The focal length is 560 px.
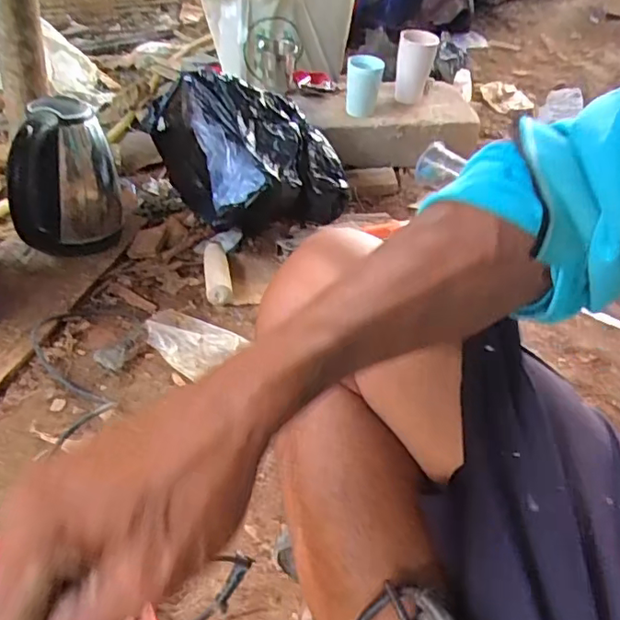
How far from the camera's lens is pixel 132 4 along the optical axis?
7.011 feet

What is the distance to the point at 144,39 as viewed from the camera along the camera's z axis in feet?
6.39

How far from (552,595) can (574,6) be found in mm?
2571

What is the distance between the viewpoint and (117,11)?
209.8 cm

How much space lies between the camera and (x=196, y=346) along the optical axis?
28.96 inches

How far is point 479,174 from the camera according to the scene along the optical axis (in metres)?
0.29

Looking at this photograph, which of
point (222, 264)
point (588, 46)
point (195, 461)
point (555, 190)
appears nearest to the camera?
point (195, 461)

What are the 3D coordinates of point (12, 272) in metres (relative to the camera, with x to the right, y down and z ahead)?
(-0.452, -0.057, 0.856)

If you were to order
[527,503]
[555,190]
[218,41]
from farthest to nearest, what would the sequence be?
[218,41] → [527,503] → [555,190]

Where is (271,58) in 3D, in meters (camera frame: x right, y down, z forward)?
(-0.079, -0.523, 1.172)

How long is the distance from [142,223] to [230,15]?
0.68m

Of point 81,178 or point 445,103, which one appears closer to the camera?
point 81,178

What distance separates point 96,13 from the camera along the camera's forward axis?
81.29 inches

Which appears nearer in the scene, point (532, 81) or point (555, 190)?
point (555, 190)

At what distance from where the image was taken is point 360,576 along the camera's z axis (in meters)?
0.32

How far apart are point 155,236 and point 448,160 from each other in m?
0.59

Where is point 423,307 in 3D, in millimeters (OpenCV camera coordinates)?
(53, -1, 261)

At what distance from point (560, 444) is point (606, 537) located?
0.184 ft

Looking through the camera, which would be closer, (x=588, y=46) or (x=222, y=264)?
(x=222, y=264)

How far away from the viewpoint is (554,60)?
71.64 inches

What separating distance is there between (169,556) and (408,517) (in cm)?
17.5

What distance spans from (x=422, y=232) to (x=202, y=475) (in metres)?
0.16

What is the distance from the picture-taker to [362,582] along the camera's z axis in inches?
12.40
